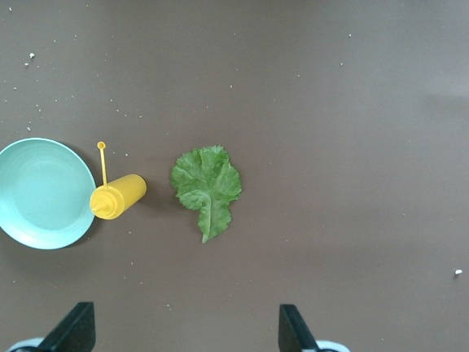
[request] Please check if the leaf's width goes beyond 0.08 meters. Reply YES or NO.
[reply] YES
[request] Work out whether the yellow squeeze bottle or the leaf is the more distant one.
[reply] The leaf
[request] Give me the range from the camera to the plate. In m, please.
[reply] 0.565 meters
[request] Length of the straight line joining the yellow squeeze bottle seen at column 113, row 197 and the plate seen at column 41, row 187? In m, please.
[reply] 0.231 meters
